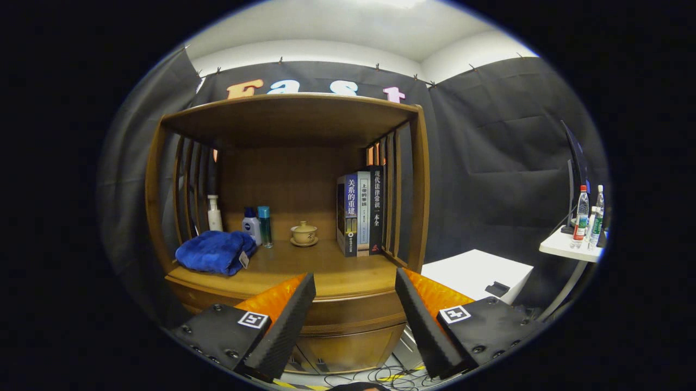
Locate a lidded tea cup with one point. [304, 233]
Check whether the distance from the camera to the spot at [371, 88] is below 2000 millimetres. Yes
